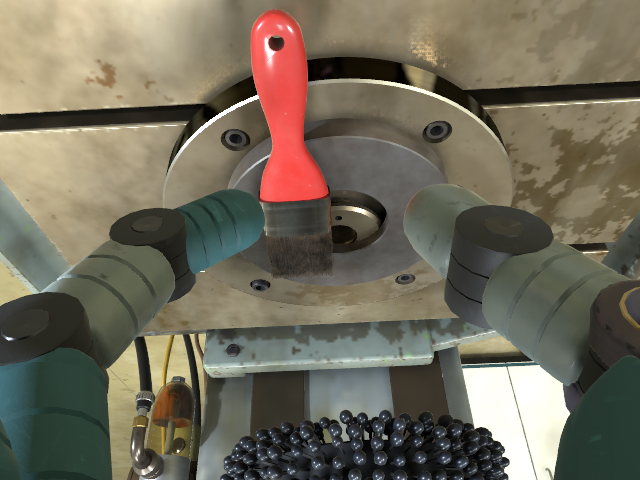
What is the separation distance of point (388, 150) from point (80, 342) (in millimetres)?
249

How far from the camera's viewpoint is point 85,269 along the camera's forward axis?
0.15 metres

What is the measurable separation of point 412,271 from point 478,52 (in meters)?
0.23

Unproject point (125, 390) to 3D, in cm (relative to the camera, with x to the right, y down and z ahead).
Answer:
(-120.5, 93.3, 308.6)

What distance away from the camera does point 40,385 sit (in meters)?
0.11

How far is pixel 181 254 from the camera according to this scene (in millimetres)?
174

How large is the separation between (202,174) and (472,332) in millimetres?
449

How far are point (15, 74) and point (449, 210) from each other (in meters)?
0.32

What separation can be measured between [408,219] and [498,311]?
55 mm

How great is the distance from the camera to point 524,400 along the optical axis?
258.7 cm

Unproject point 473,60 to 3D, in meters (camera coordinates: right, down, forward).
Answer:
(0.105, -0.123, 0.342)

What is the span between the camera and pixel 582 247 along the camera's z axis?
21.28 inches

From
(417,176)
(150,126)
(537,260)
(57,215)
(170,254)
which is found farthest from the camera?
(57,215)

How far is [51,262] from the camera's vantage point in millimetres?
616

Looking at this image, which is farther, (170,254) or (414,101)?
(414,101)

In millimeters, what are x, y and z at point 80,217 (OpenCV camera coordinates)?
(-223, -21, 464)

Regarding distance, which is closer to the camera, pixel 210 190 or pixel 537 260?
pixel 537 260

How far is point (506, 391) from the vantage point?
8.592 feet

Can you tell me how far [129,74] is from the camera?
13.49 inches

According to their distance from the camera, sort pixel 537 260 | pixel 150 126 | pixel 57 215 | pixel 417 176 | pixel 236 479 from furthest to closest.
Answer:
pixel 57 215, pixel 150 126, pixel 417 176, pixel 236 479, pixel 537 260

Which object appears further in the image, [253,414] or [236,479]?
[253,414]

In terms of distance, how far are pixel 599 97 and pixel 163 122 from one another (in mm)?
331

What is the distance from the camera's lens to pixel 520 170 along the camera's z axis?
1.414 feet
